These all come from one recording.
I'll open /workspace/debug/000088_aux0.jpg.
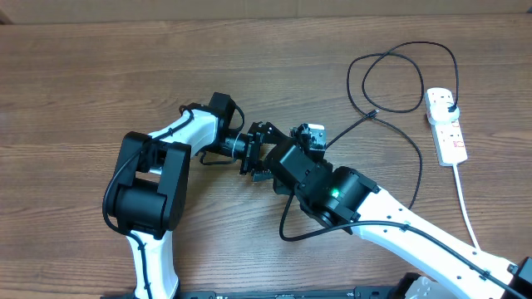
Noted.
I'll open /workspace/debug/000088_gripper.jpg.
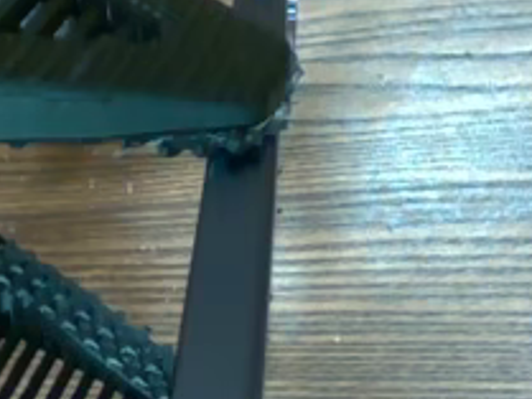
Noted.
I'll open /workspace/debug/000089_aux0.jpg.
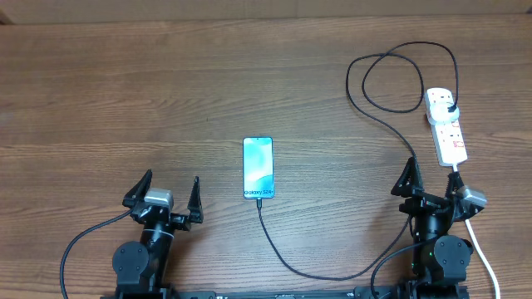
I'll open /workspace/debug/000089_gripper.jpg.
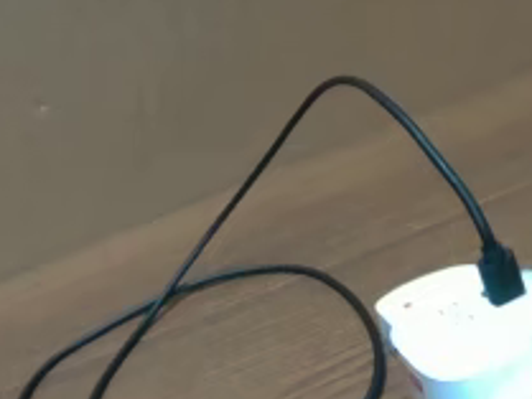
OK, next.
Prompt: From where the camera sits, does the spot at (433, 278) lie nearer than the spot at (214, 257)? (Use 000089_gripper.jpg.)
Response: Yes

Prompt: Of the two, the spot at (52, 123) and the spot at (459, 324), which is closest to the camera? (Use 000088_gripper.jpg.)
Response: The spot at (52, 123)

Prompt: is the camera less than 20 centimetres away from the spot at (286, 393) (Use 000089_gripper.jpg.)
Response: No

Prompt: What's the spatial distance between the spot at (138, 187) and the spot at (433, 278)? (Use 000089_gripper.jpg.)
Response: 29.4 centimetres

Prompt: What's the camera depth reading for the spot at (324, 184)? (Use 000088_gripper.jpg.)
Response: 25.5 centimetres

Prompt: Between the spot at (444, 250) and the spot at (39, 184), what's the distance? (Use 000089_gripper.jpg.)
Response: 30.6 centimetres

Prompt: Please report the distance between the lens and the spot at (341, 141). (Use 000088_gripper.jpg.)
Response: 25.6 centimetres

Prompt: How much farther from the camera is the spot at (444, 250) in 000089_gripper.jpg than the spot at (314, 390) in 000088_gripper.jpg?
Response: 23.3 centimetres

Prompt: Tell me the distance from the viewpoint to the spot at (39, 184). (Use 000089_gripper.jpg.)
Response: 61.5 centimetres

